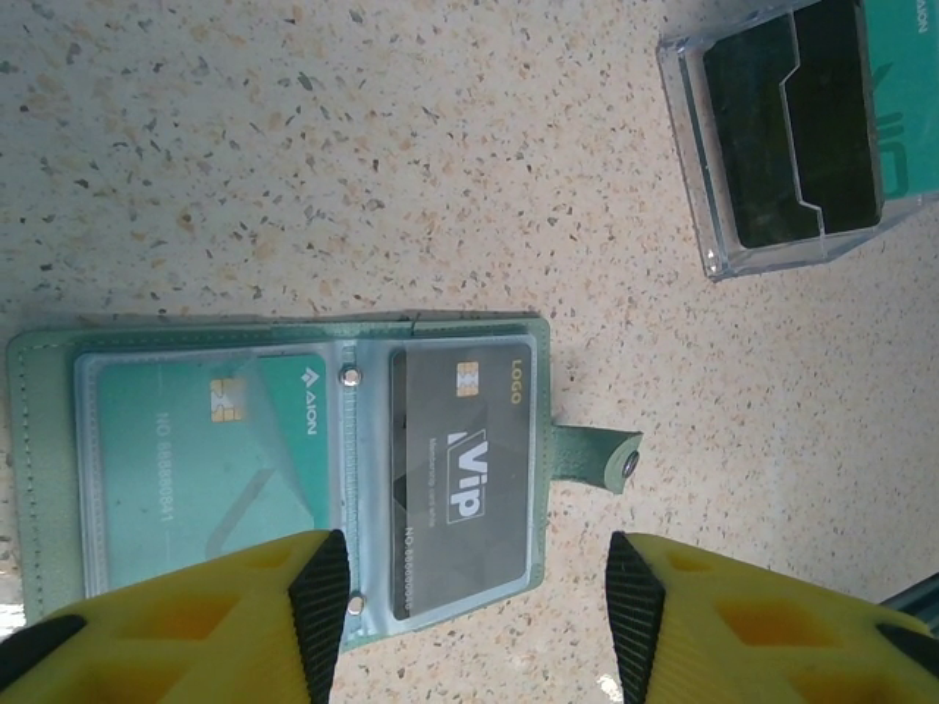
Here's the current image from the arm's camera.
Working leftmost-first in the camera view, which should be grasped before the other, the teal card near 213,462 or the dark VIP card near 461,399?
(a) the dark VIP card
(b) the teal card
Answer: b
In the camera's view, which direction should the gripper travel to get farther from the teal card near 213,462, right or left?
(a) left
(b) right
Answer: b
